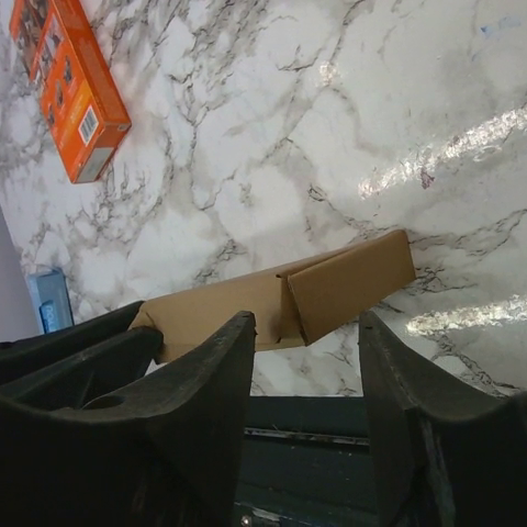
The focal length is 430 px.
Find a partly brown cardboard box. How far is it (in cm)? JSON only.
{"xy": [300, 301], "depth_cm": 15.8}
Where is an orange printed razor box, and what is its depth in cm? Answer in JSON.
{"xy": [85, 112], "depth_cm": 35.6}
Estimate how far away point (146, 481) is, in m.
0.060
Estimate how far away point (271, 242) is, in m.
0.280
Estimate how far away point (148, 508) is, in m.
0.065
